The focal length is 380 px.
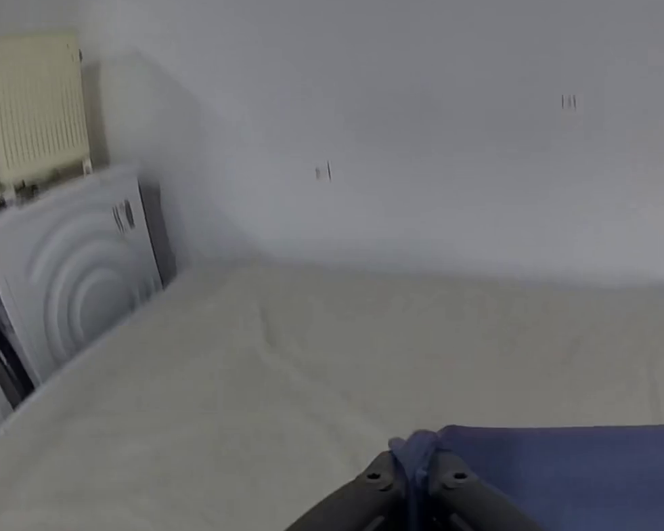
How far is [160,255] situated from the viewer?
1.392 meters

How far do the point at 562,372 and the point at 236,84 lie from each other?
1.099 metres

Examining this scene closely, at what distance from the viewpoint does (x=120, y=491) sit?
17.47 inches

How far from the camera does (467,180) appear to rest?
92.9 cm

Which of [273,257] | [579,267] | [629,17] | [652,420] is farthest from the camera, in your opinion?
[273,257]

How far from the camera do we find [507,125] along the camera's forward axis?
2.763 feet

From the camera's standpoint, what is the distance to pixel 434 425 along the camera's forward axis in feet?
1.660

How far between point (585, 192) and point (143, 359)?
1.101 metres

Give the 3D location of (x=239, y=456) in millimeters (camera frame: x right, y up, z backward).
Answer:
(-140, -263, -497)

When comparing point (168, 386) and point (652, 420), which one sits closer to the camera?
point (652, 420)

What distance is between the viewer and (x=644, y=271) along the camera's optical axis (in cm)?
82.6

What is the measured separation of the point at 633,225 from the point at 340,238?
828 millimetres

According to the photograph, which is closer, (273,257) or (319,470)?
(319,470)

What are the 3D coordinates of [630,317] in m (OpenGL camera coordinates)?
(0.657, -0.112, -0.674)

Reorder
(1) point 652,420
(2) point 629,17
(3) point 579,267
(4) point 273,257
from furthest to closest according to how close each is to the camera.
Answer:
(4) point 273,257 → (3) point 579,267 → (2) point 629,17 → (1) point 652,420

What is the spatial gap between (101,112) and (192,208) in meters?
0.570

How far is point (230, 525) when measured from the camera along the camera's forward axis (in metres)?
0.396

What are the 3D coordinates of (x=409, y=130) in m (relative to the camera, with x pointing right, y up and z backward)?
(0.187, 0.347, -0.934)

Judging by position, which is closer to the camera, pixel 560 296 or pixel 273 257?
pixel 560 296

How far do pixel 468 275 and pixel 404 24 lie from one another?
0.693 metres

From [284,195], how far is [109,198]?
531 mm

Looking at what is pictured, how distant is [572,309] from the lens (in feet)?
2.423

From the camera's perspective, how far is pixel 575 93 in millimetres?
747
